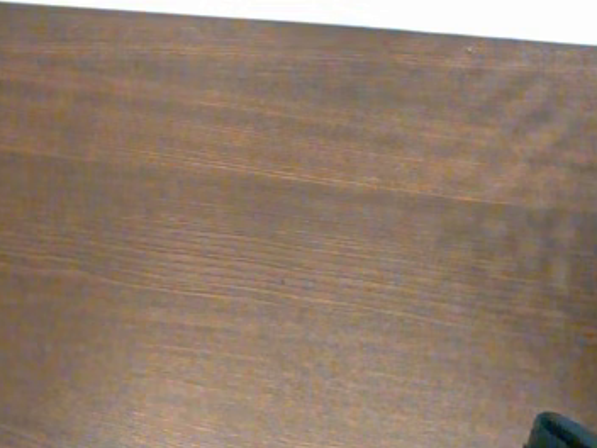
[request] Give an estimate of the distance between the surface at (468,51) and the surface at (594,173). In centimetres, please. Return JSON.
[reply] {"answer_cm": 14.7}
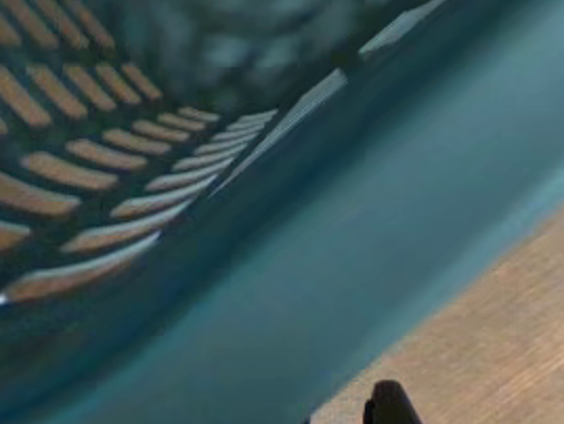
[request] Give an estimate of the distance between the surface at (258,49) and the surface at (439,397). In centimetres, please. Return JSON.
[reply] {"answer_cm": 19.5}
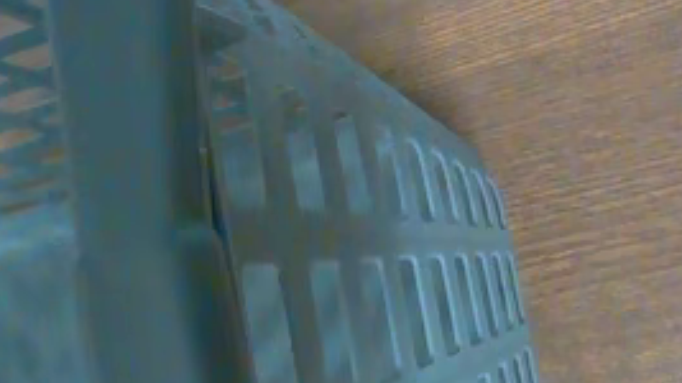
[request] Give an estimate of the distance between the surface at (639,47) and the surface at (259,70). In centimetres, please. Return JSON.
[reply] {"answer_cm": 23.4}
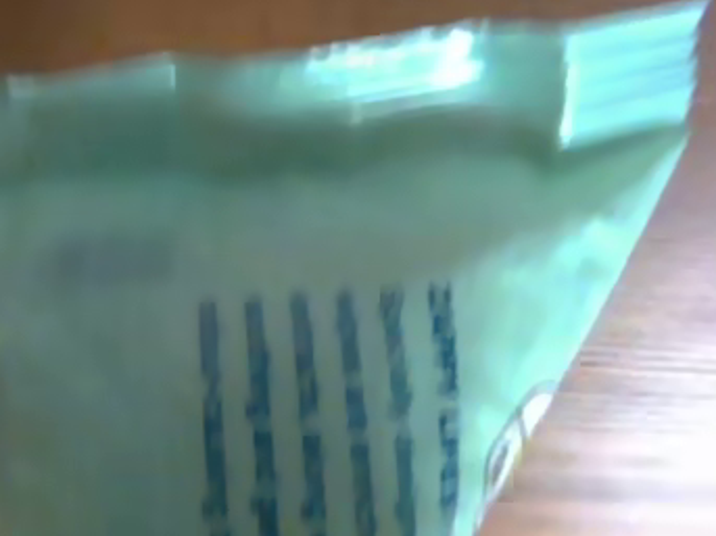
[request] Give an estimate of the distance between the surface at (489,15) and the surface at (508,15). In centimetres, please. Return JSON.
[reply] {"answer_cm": 0.3}
